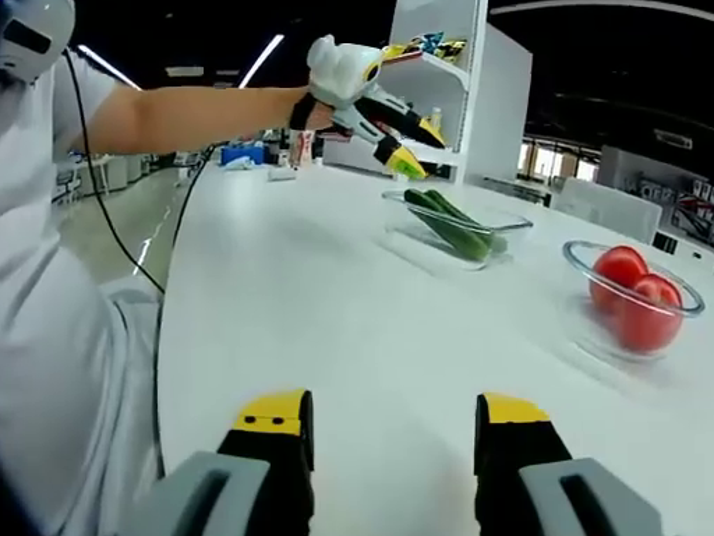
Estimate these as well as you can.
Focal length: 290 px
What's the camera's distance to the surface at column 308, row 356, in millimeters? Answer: Approx. 181 millimeters.
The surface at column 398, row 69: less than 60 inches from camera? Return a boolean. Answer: True
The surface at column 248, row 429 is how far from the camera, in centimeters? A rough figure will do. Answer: Approx. 8 centimeters.
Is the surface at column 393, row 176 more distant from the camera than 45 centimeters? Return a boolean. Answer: True
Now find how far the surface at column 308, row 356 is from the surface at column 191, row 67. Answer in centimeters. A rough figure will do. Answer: Approx. 642 centimeters.
